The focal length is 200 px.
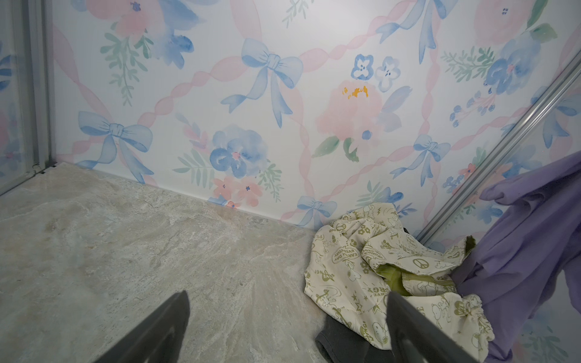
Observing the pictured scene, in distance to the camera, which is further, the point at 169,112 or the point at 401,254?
the point at 401,254

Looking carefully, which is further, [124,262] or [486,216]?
[486,216]

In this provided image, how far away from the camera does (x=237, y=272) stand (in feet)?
1.392

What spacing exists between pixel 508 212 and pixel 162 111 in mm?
778

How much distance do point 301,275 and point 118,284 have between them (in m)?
0.354

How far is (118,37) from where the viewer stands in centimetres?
39.3

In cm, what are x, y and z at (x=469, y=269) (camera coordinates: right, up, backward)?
(41.5, -17.4, -45.8)

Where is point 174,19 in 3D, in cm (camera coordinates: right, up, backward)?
(-21.7, 30.5, -39.8)

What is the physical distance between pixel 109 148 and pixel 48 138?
0.335ft

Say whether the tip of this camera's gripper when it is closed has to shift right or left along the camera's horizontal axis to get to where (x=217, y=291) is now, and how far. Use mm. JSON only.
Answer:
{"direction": "left", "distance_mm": 125}

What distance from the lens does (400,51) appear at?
510 millimetres

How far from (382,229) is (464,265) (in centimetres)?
20.1

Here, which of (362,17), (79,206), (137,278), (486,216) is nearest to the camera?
(137,278)

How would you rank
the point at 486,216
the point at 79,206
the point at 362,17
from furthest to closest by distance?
the point at 486,216
the point at 362,17
the point at 79,206

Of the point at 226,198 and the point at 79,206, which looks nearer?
the point at 79,206

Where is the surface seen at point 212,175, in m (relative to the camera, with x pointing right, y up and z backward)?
(-0.202, 0.028, -0.561)

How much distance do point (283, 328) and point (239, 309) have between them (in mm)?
88

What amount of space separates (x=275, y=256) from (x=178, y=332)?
1.436ft

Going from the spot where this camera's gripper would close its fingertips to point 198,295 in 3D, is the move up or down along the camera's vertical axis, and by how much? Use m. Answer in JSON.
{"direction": "down", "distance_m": 0.125}

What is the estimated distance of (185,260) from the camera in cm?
39.3

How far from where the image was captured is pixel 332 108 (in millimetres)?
542

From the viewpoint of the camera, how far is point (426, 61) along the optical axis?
0.533m

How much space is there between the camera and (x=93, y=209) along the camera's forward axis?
0.392 meters

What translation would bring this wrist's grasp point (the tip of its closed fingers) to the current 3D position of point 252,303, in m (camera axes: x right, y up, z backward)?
(-0.063, -0.155, -0.291)

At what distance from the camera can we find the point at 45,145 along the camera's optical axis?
434 mm

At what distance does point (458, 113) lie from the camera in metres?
0.620

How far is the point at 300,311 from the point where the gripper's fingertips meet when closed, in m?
0.374
